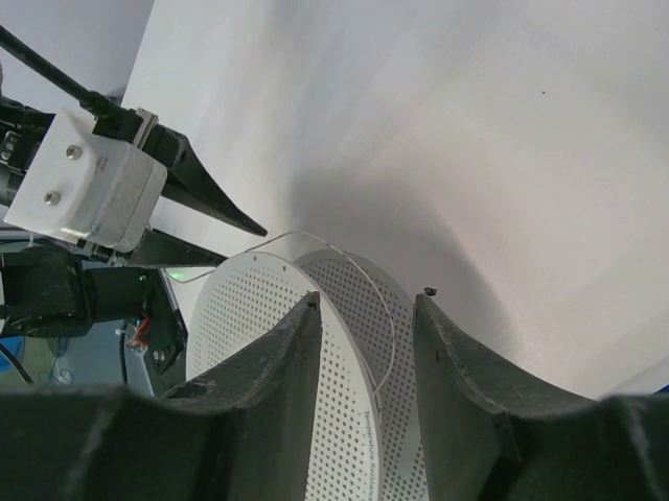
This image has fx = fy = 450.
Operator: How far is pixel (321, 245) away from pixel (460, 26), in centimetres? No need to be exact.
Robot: About 17 centimetres.
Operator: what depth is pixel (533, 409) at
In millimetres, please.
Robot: 60 millimetres or so.
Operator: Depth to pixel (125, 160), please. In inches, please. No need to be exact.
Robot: About 8 inches.
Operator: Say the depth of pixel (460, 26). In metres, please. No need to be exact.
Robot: About 0.24 metres from the camera.
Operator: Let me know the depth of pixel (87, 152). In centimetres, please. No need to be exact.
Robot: Estimated at 19 centimetres.
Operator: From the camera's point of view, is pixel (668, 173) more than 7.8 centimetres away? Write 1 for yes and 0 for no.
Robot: 1
